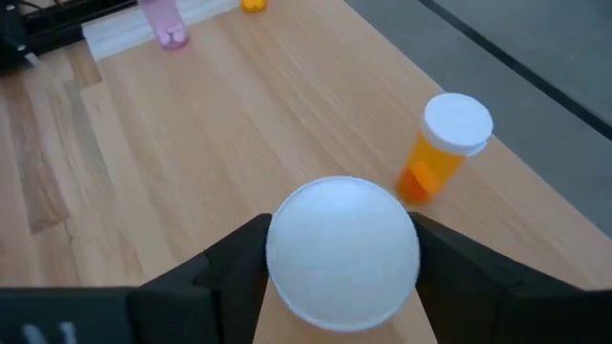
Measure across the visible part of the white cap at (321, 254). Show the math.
Real span ≈ 4.3 cm
Opposite edges: (266, 254), (419, 254)
Apparent span = 419 - 266 = 153 px
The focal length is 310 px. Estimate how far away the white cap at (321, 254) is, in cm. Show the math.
Distance from the camera = focal length · real span / apparent span = 310 · 4.3 / 153 = 8.7 cm
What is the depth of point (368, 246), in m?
0.086
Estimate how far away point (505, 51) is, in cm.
167.7
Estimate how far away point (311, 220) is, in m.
0.089
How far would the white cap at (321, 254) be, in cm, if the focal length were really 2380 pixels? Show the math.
Distance from the camera = focal length · real span / apparent span = 2380 · 4.3 / 153 = 66.9 cm
